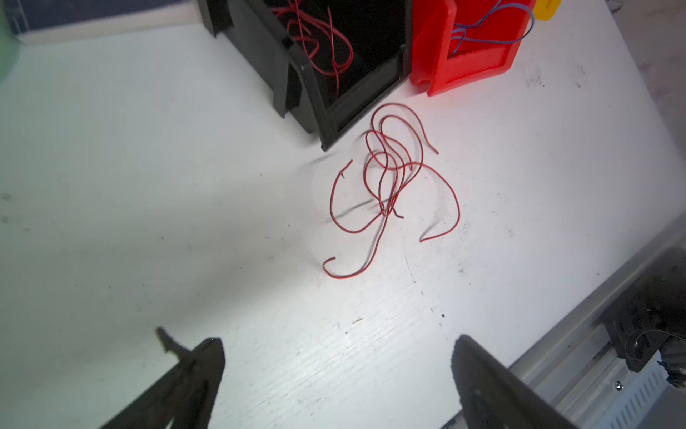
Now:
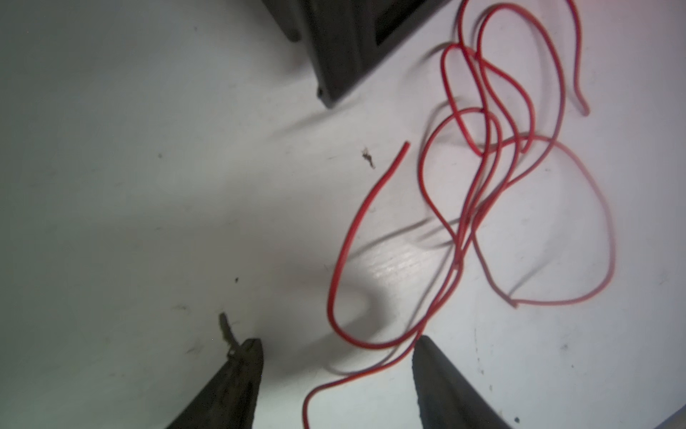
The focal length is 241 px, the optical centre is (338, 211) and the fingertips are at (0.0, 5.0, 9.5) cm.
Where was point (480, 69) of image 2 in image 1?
[383, 138]
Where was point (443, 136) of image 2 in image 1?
[372, 165]
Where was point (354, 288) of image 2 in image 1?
[341, 230]
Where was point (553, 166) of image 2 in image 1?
[428, 176]
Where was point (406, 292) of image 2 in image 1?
[366, 234]
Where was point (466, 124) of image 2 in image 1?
[379, 159]
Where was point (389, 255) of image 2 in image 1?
[356, 215]
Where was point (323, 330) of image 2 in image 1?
[328, 251]
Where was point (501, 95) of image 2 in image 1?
[394, 148]
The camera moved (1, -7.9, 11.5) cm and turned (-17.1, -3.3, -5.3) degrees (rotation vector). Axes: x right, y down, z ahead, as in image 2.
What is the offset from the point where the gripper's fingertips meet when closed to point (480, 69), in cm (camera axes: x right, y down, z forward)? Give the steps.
In image 1: (383, 138)
Lens distortion: small
Without the rotation = (383, 138) rotated by (17.1, 3.3, 5.3) degrees = (417, 53)
Shift in x = 417 - 480 = -63 px
Pixels from centre = 417 - 338 = 79 px
Depth = (focal length * move right - pixels from centre * move ahead) / shift = (241 * 1 - 79 * 11.5) / (-63) = (241 - 908.5) / (-63) = -667.5 / (-63) = 10.6 cm
Right of the camera: about 6.3 cm
Down from the camera: about -5.9 cm
From the fingertips = (right, down, depth) - fingertips = (6.3, -5.9, 10.6) - (0.0, 5.0, 9.5) = (6.3, -10.9, 1.1) cm
If I closed now, would that point be between the fingertips? no
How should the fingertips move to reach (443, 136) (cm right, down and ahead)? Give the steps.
In image 1: (372, 165)
Lens distortion: small, but non-square pixels can throw off triangulation
Depth: about 10.3 cm
Right of the camera: about 4.5 cm
Down from the camera: about -3.0 cm
From the fingertips = (right, down, depth) - fingertips = (4.5, -3.0, 10.3) - (0.0, 5.0, 9.5) = (4.5, -8.0, 0.8) cm
If I closed now, would that point be between the fingertips? no
